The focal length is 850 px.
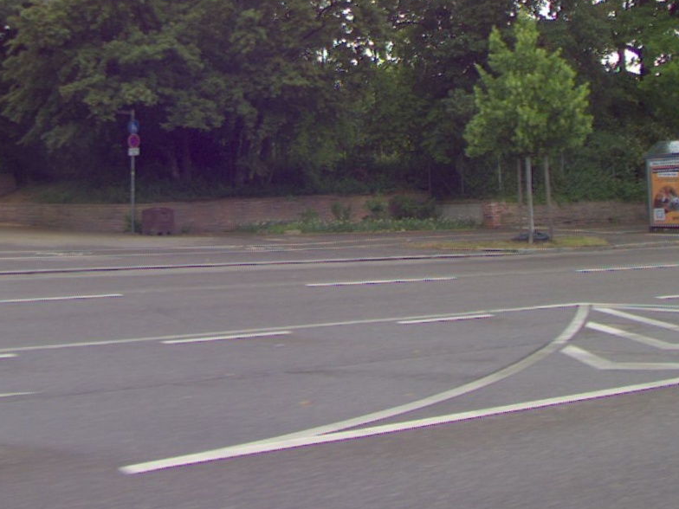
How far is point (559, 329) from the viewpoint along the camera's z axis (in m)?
9.20

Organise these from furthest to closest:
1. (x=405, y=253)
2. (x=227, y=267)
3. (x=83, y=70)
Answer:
(x=83, y=70) > (x=405, y=253) > (x=227, y=267)

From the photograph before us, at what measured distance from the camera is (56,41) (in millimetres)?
25344

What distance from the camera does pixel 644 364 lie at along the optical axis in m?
7.53

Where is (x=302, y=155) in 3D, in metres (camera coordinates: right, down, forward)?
(-1.44, -3.60, 32.05)

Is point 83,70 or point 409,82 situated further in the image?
point 409,82

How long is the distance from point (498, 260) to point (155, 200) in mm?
12592

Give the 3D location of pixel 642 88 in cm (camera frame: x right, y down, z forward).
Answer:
(1259, -679, 3769)

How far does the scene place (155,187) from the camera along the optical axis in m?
27.8

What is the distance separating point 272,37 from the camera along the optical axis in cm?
2830

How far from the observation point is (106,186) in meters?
27.9

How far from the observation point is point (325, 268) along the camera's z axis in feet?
47.2

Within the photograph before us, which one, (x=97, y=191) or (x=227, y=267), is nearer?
(x=227, y=267)

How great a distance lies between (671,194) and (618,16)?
38.4ft

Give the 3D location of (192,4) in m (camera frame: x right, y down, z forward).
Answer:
(-4.66, -7.64, 26.36)

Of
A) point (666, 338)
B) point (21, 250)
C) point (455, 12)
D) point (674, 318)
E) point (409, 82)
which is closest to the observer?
point (666, 338)

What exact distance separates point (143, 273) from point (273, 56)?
52.3 ft

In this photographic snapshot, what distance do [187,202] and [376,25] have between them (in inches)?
328

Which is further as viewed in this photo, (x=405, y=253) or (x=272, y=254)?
(x=405, y=253)

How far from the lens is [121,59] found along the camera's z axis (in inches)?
1011

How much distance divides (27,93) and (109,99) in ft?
14.3

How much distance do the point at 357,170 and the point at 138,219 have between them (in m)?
10.4

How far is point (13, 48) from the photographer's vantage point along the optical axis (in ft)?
101
